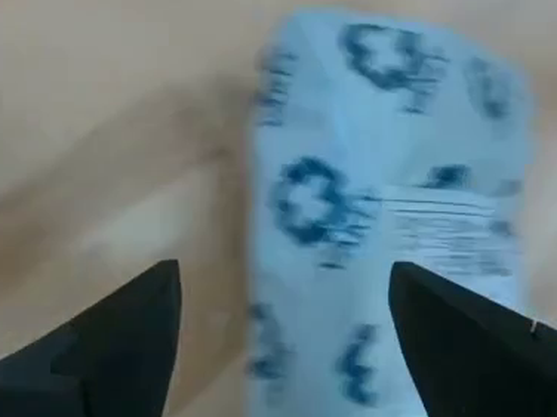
The packet at (388, 224) — depth? Answer: About 141 millimeters
Where is the packet at (388, 224) left-right relative to the gripper fingers, and how far? Answer: Right by 32 millimeters
